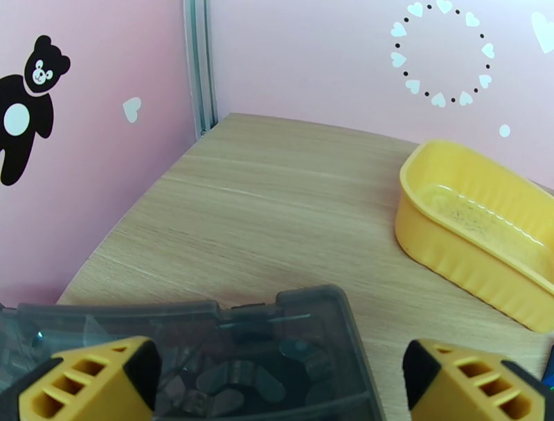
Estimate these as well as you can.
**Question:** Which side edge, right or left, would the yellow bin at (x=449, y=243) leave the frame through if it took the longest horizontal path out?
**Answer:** Left.

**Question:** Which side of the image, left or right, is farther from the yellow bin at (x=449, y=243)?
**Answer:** Left.

